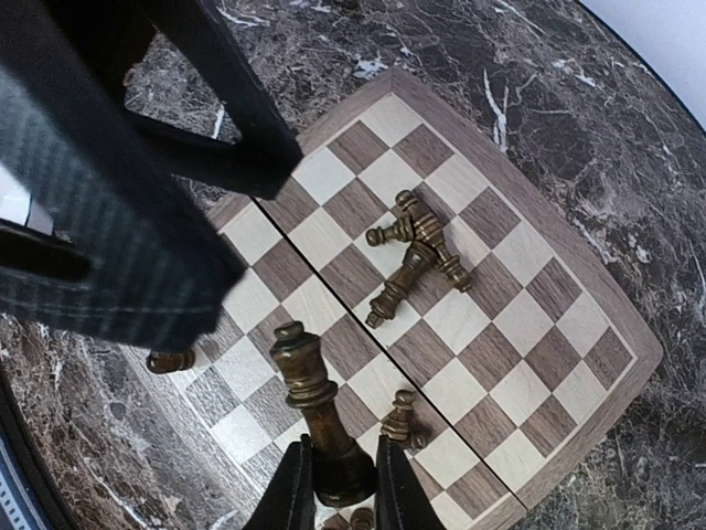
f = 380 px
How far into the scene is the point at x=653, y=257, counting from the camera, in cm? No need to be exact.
23 centimetres.
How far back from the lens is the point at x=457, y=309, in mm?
215 millimetres.
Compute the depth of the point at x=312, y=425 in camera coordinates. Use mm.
84 millimetres.
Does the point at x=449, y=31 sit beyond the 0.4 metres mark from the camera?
No.
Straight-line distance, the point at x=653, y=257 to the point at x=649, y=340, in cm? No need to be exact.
7 centimetres.
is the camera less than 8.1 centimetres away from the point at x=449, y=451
No.
